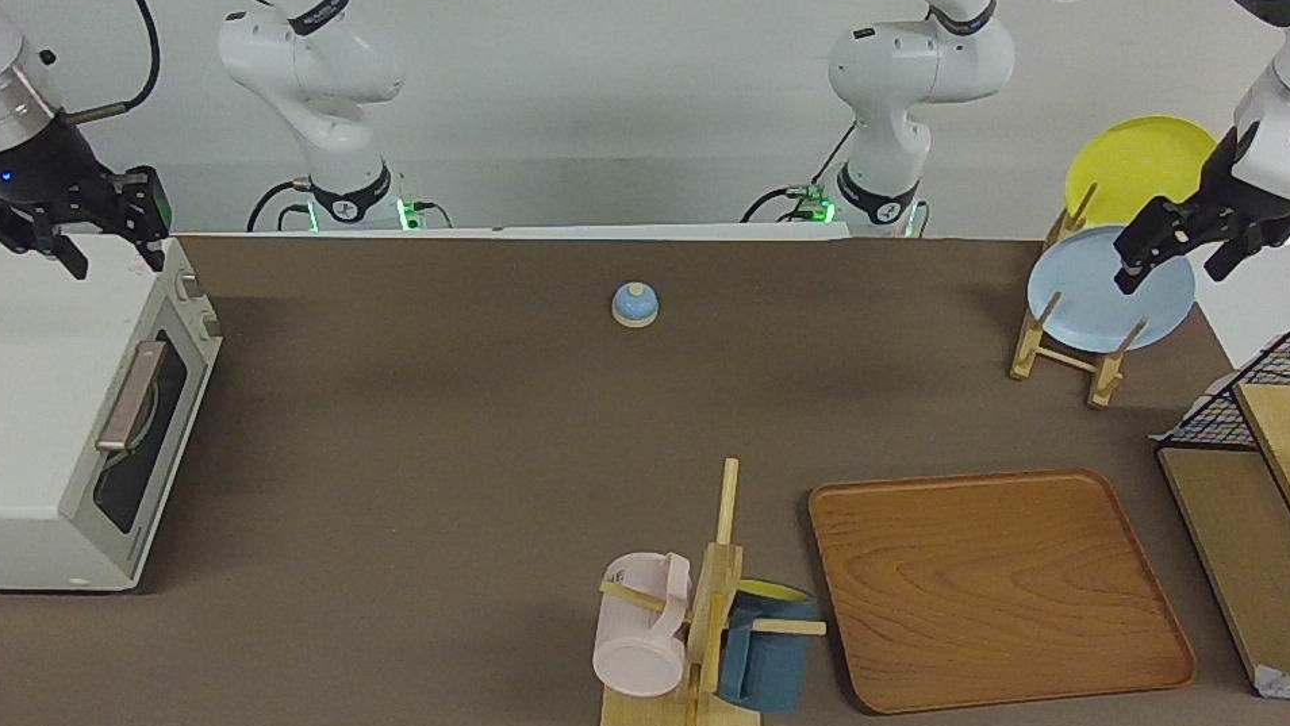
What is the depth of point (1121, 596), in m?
0.927
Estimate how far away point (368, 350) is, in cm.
111.4
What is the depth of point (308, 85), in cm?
110.8
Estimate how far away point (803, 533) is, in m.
0.967
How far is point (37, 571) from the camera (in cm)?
83.7
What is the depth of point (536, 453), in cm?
102.5
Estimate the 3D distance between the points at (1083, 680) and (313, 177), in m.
1.213
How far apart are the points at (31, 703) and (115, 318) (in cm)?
40.0
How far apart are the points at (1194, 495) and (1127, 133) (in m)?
0.476
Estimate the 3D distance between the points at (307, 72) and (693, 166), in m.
1.026
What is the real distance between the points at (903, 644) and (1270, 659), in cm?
38.5
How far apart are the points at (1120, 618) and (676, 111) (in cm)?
130.8
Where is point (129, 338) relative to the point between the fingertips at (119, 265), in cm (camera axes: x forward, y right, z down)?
13.9, -7.3, 5.3
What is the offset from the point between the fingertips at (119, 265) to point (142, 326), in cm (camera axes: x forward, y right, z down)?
16.0, -7.0, 3.9
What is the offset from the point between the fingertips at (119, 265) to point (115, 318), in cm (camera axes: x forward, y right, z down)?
15.1, -9.3, 3.1
